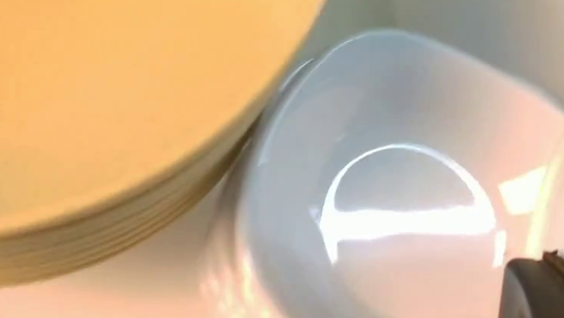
Find the distance between the surface at [162, 313] and the camera. Answer in centimetres.
32.3
Give me the depth of the surface at [86, 229]. Answer in centimetres.
16.9
Distance of the surface at [322, 163] from camera < 10 cm? Write 1 for yes and 0 for no.
0
Not the pixel distance, the real one: how far is the surface at [53, 232] from the surface at [322, 163] in centimetres?
9.2
Tell me the distance between the surface at [392, 242] and the surface at [382, 213]. Answer in centimetres.
1.0
Check whether the distance from the camera to the surface at [382, 213] exceeds 10 cm. Write 1 for yes and 0 for no.
1
Estimate depth: the surface at [526, 135]. Answer in centimetres.
23.9
